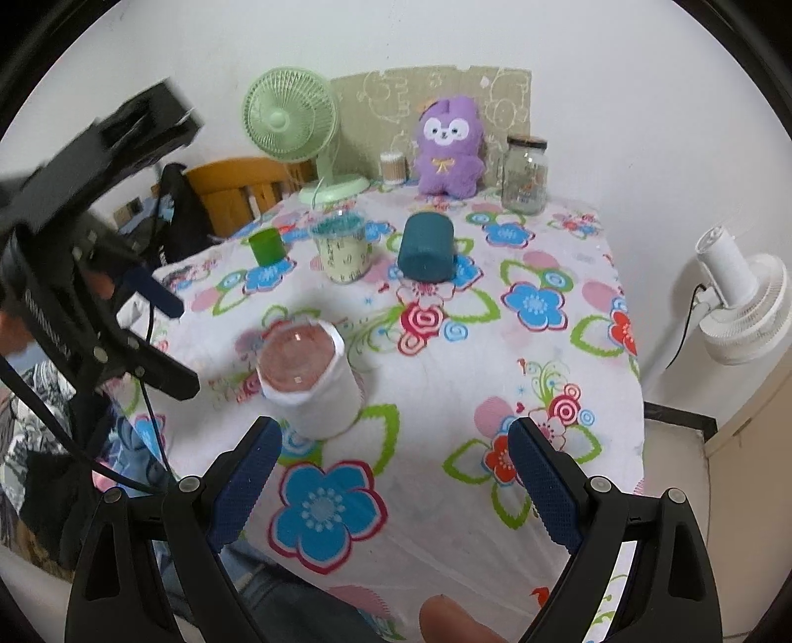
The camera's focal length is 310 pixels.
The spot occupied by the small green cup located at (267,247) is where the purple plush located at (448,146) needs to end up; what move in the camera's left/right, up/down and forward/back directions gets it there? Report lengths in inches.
left by 11.8 inches, down by 9.1 inches and back by 2.8 inches
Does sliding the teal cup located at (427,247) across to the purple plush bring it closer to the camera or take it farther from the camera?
farther
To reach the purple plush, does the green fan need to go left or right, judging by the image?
right
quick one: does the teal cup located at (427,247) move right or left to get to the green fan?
left
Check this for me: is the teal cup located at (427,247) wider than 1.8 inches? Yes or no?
yes
